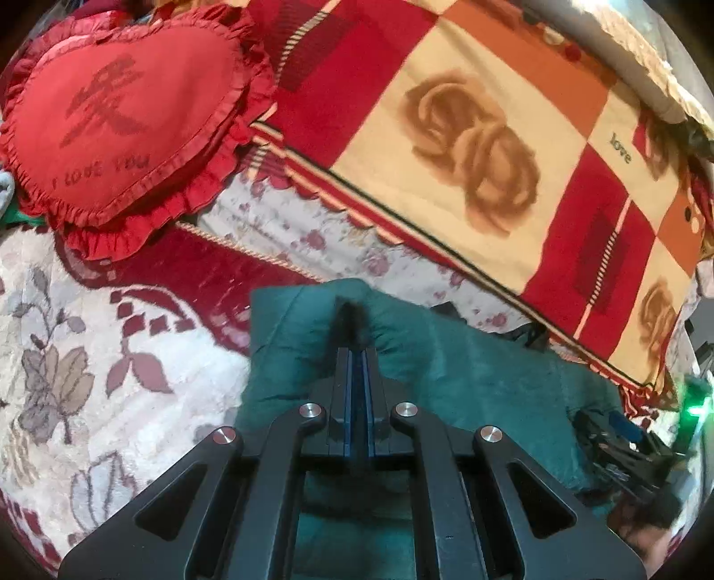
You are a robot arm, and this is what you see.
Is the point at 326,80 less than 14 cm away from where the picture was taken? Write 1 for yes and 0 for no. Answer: 0
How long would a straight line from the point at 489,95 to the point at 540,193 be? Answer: 14.1 cm.
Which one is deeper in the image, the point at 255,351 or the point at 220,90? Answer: The point at 220,90.
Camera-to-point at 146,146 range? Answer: 20.7 cm.
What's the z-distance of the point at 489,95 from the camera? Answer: 24.3 cm.
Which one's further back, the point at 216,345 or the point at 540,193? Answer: The point at 540,193.
